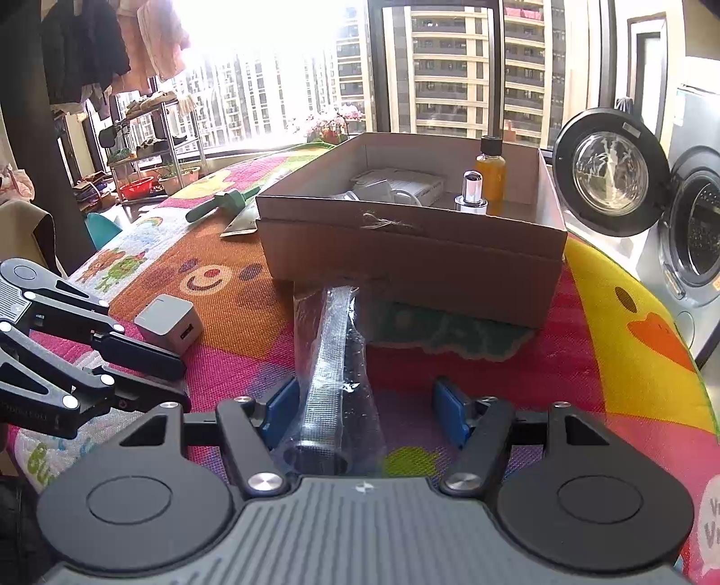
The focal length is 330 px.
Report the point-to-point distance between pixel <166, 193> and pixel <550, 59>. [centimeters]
~281.5 cm

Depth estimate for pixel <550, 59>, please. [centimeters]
Depth: 128.6 cm.

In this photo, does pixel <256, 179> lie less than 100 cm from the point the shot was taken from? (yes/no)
Yes

